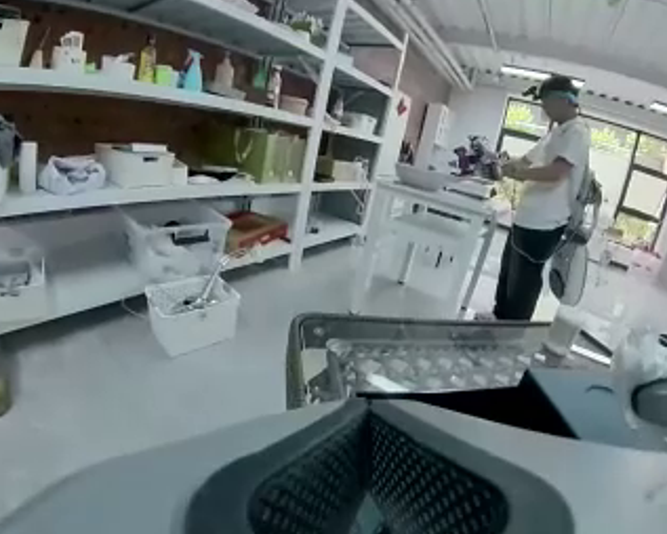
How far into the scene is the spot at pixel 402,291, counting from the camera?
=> Close to 227.4 centimeters.
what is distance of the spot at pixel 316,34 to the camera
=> Around 164.4 centimeters.
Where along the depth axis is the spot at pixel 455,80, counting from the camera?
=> 482.2 centimeters, roughly.
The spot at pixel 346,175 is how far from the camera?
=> I'd estimate 251.3 centimeters.
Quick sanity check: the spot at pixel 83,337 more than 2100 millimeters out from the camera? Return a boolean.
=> false
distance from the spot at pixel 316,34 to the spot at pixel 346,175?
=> They're about 110.8 centimeters apart.
